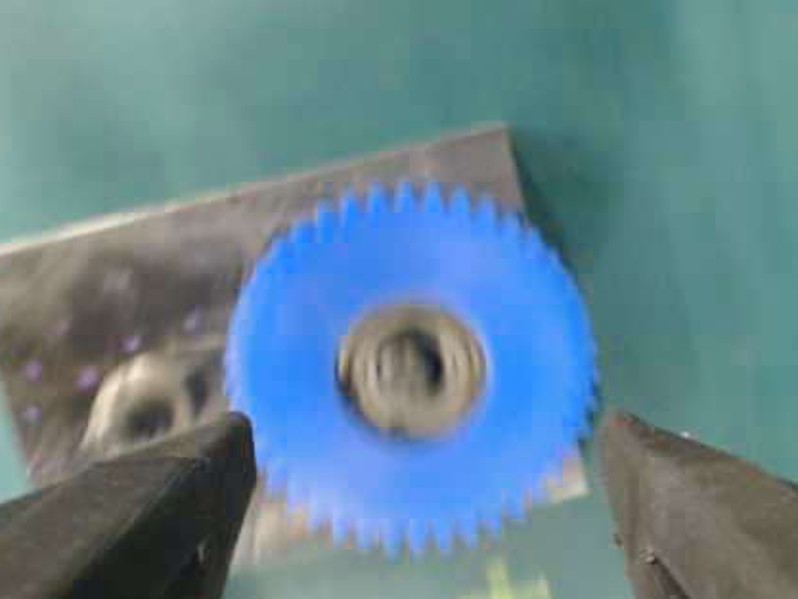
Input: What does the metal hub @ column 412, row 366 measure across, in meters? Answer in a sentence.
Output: The metal hub @ column 412, row 366 is approximately 0.033m in width.
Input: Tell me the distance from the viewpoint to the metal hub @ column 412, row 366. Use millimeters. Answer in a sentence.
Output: In camera coordinates, the metal hub @ column 412, row 366 has a depth of 293mm.
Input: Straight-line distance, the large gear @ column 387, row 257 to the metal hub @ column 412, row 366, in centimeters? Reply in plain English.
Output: Straight-line distance, the large gear @ column 387, row 257 to the metal hub @ column 412, row 366: 2.6cm.
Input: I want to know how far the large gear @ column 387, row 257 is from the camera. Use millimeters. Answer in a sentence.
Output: Seen from the camera, the large gear @ column 387, row 257 lies at a depth of 286mm.
